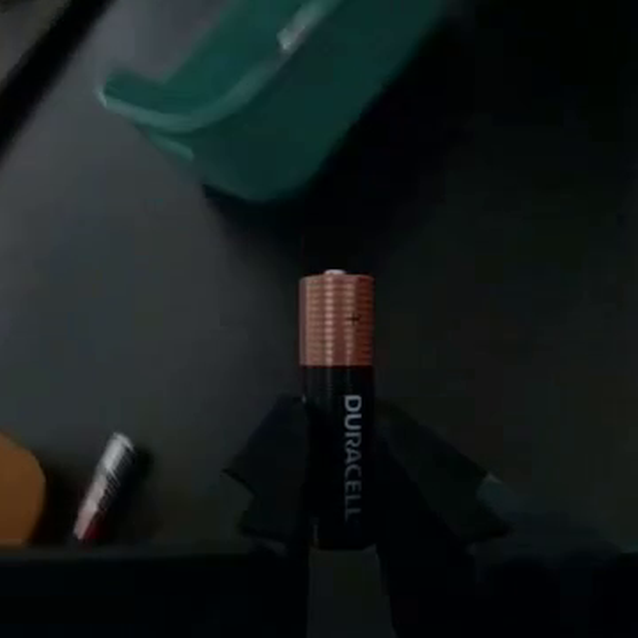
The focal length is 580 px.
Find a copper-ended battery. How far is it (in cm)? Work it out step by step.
Pixel: (337, 293)
Edge pixels: (336, 272), (336, 548)
Span in the image = 548 − 272 = 276 px
Real span ≈ 4.6 cm
Depth = focal length × real span / span in the image = 580 × 4.6 / 276 = 9.7 cm
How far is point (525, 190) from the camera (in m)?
0.20
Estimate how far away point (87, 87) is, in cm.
41.6
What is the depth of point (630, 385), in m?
0.15
